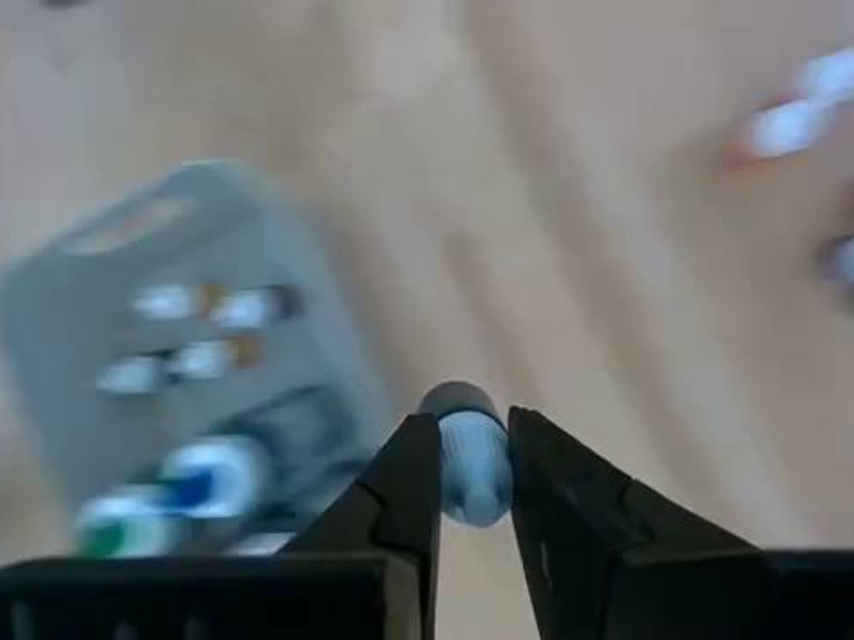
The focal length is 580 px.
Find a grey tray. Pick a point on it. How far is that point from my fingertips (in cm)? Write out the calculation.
Where the fingertips would meet: pixel (467, 427), depth: about 11.0 cm
Grey tray: pixel (205, 228), depth: about 30.0 cm
Forward = object depth - fingertip depth = 30.0 - 11.0 = 19.0 cm
Right of the fingertips: about -11.9 cm
Down from the fingertips: about -7.0 cm
Distance = sqrt(forward^2 + right^2 + down^2) = sqrt(19.0^2 + (-11.9)^2 + (-7.0)^2) = 23.5 cm
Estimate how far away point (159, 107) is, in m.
0.301
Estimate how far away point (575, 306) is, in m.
0.265
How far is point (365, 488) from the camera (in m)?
0.074
